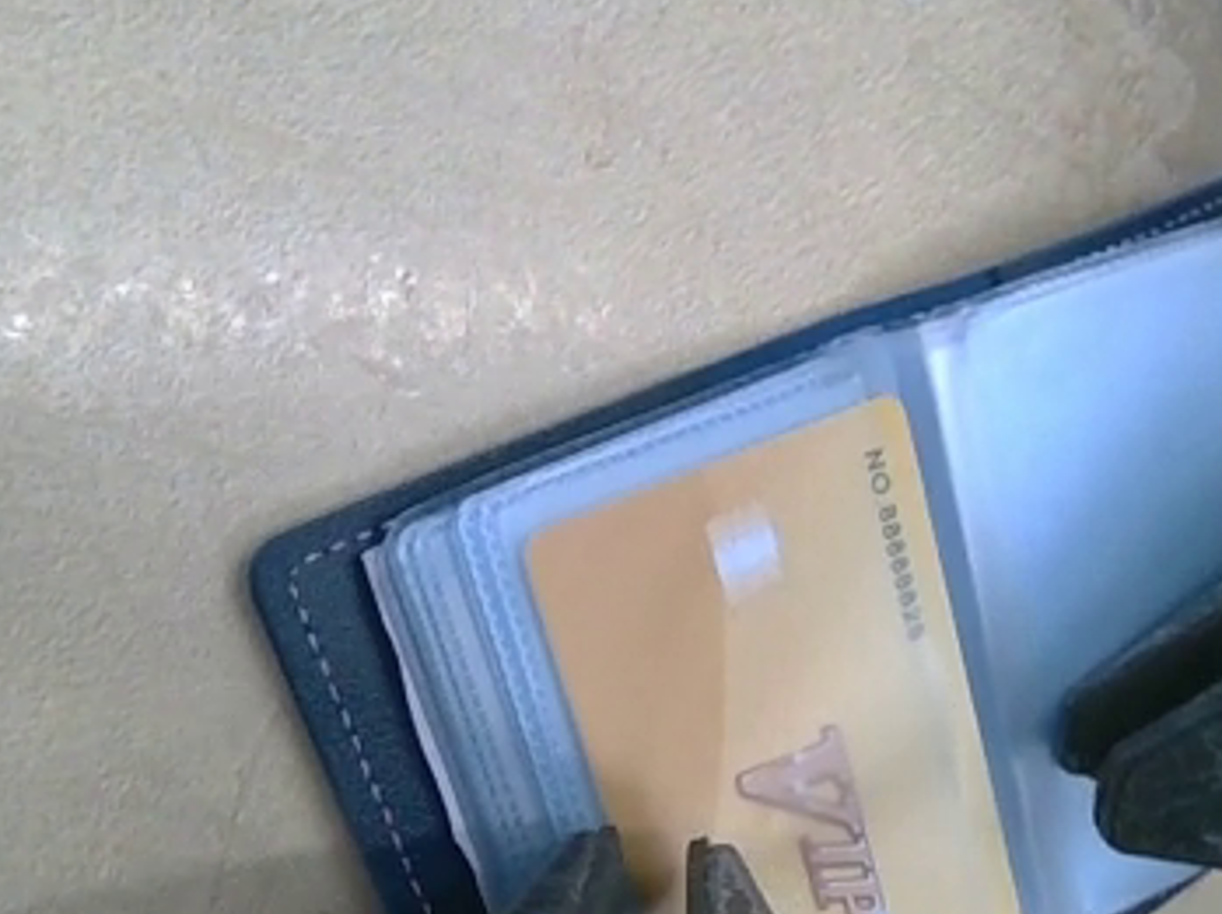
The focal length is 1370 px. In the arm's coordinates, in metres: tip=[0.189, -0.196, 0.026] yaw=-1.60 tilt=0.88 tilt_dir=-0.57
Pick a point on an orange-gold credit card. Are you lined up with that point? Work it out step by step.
Orange-gold credit card: at (772, 667)
Spot straight below the gripper: (642, 864)
Offset right in the picture ≈ 0.022 m
Offset up in the picture ≈ 0.019 m
Picture right, in the arm's axes = (cos(yaw), sin(yaw)) = (cos(-1.60), sin(-1.60)) = (-0.029, -1.000)
Picture up, in the arm's axes = (-sin(yaw), cos(yaw)) = (1.000, -0.029)
Move = offset right * picture right + offset up * picture up = 0.022 * (-0.029, -1.000) + 0.019 * (1.000, -0.029) = (0.018, -0.023) m
New position = tip + move = (0.189, -0.196) + (0.018, -0.023) = (0.207, -0.219) m
Length of the move = sqrt(0.018^2 + (-0.023)^2) = 0.029 m
Lined up (within 0.02 m)? 0.029 >= 0.02, so no
